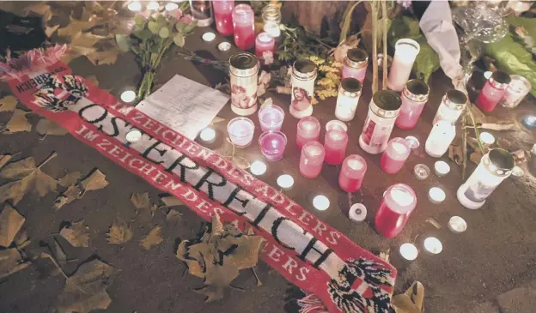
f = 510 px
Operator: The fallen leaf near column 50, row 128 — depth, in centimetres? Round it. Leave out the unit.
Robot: 128
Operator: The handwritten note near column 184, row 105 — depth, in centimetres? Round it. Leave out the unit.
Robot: 134
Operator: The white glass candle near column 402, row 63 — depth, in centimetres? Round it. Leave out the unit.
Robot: 132
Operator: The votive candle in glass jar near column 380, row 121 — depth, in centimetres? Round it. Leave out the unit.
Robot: 116
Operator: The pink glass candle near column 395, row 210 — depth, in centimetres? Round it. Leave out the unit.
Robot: 105
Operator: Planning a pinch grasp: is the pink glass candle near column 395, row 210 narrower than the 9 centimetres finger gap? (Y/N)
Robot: Y.
